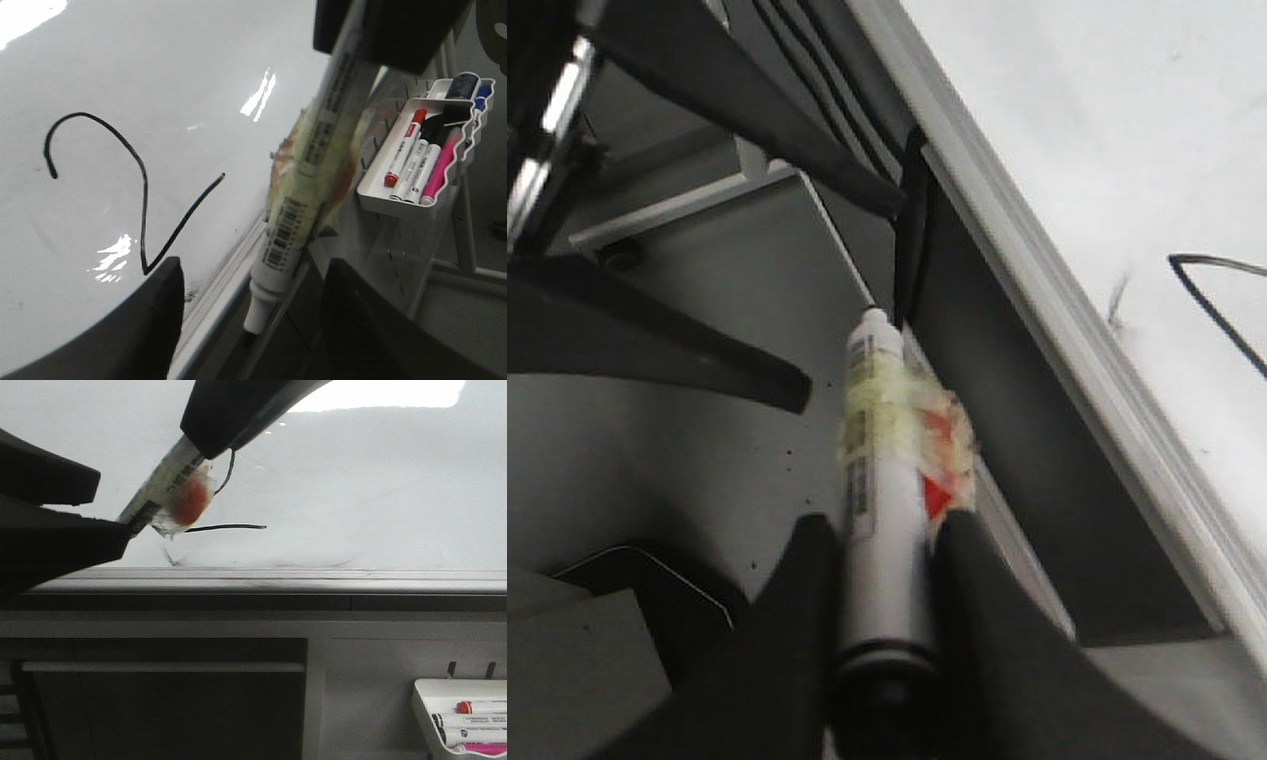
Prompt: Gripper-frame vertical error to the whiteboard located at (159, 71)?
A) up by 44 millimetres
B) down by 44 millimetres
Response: A

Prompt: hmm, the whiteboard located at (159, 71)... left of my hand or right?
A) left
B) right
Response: A

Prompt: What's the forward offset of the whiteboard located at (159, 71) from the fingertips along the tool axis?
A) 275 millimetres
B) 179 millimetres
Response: B

